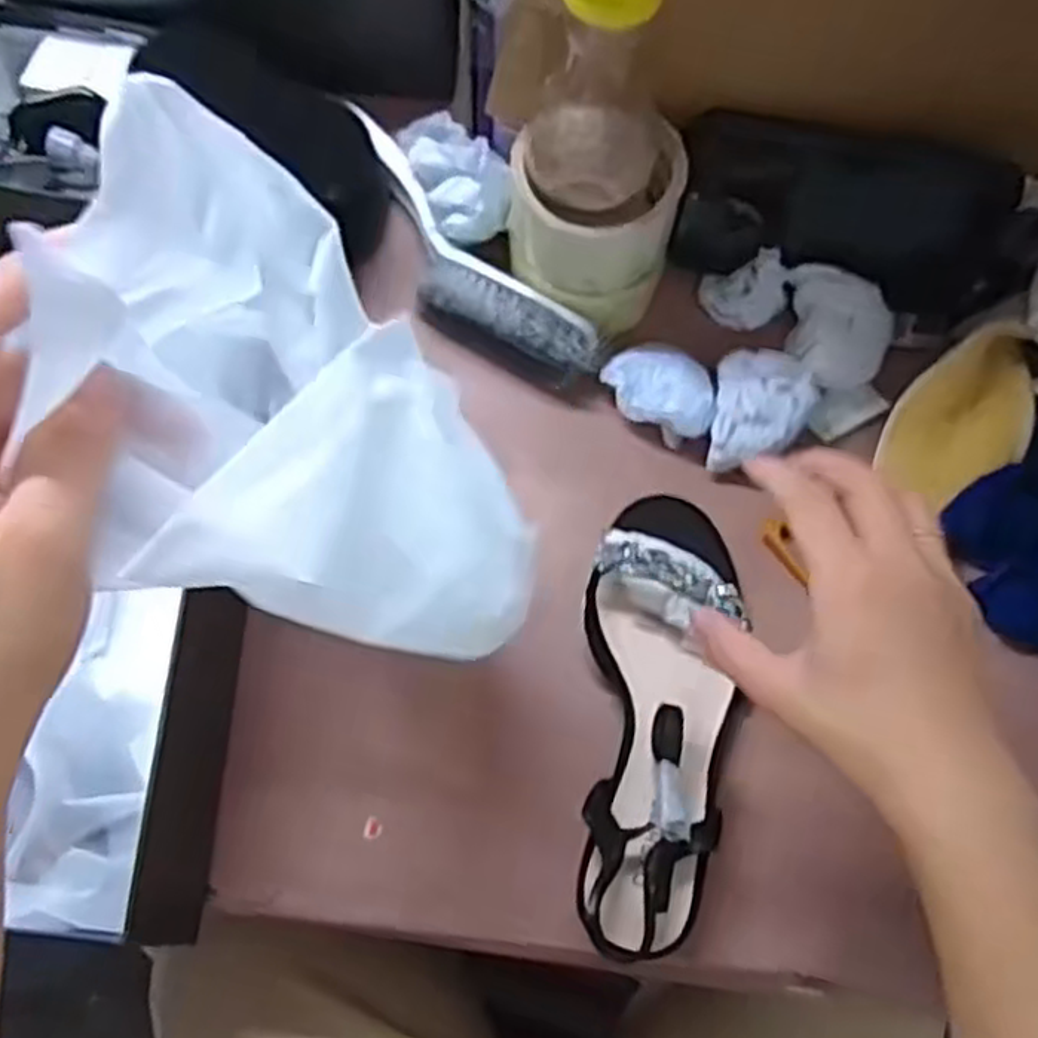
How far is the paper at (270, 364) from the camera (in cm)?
26.0
